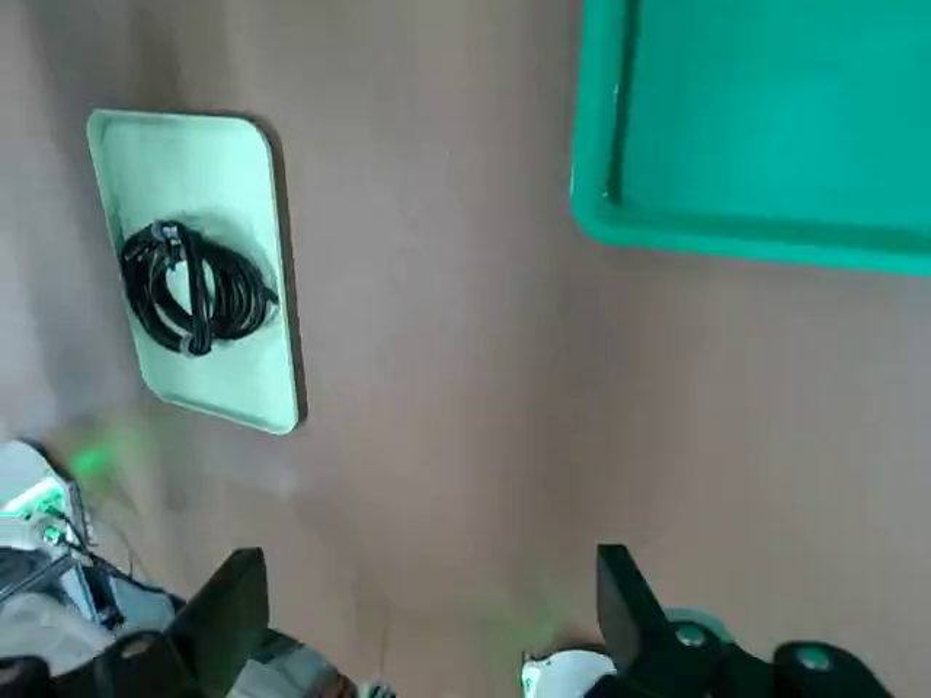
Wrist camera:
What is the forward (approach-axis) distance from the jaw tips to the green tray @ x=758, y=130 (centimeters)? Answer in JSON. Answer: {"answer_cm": 27.3}
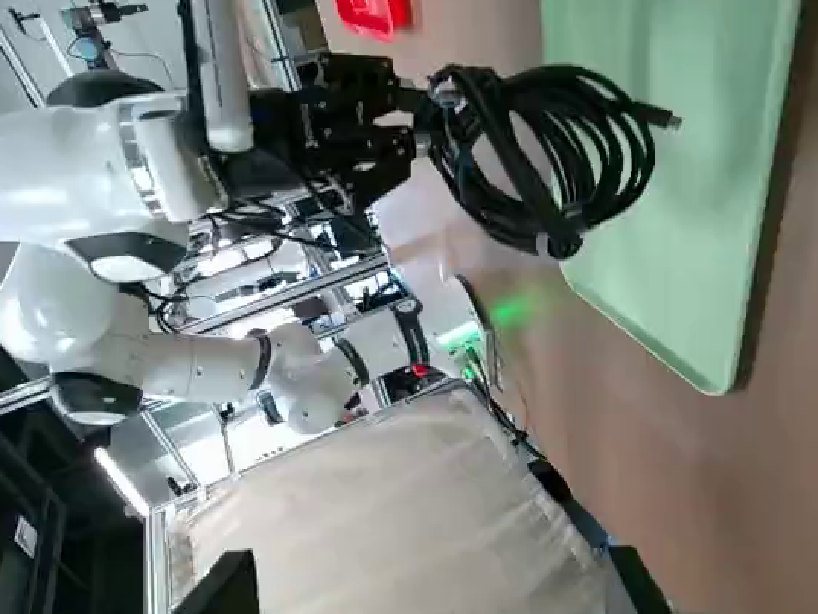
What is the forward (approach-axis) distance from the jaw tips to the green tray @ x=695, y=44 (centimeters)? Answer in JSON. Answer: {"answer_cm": 26.7}
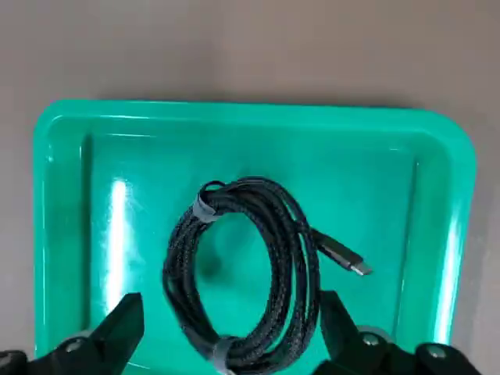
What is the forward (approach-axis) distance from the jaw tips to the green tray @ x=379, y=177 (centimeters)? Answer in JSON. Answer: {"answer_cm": 7.3}
